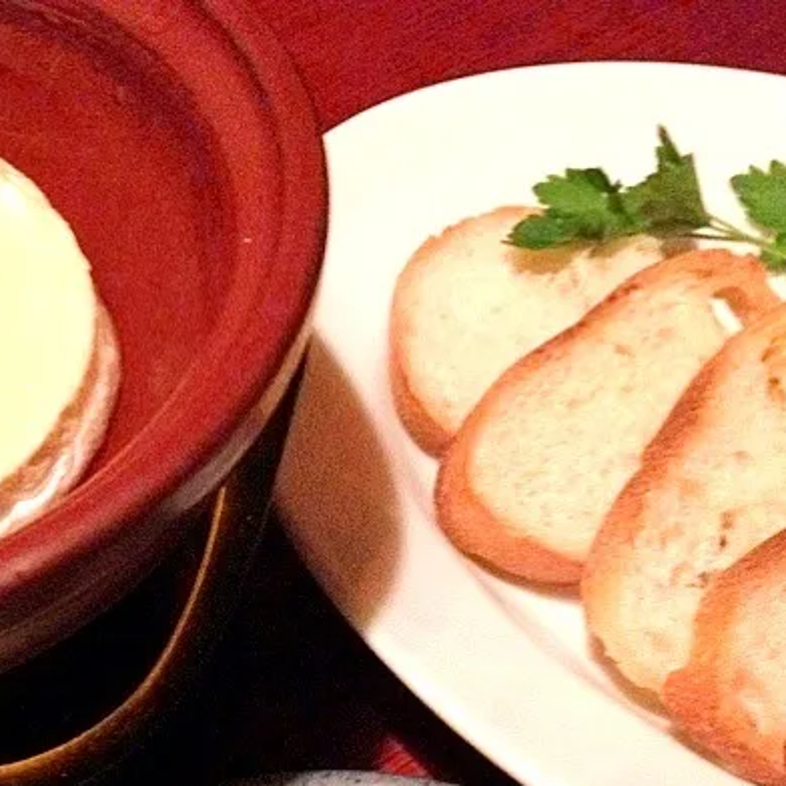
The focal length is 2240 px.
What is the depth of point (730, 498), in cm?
35.8
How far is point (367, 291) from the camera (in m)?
0.387
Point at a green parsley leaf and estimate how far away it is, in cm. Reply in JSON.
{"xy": [576, 211], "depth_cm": 38.3}
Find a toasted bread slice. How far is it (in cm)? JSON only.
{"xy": [734, 476], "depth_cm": 35.8}
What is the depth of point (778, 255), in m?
0.382
